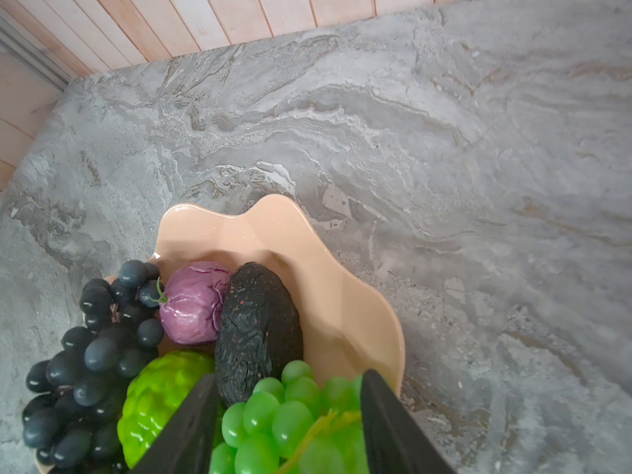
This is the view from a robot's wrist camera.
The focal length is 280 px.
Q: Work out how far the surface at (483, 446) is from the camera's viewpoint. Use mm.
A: 171 millimetres
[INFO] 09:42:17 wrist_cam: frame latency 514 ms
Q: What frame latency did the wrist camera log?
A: 514 ms
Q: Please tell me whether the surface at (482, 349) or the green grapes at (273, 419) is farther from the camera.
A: the surface at (482, 349)
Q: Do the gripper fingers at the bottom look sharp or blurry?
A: Blurry
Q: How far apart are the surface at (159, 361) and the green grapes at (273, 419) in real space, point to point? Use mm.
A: 96 millimetres
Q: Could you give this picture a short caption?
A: A gripper reaches over a bowl of colorful produce on a grey marbled surface.
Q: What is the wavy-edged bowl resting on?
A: A grey marbled surface
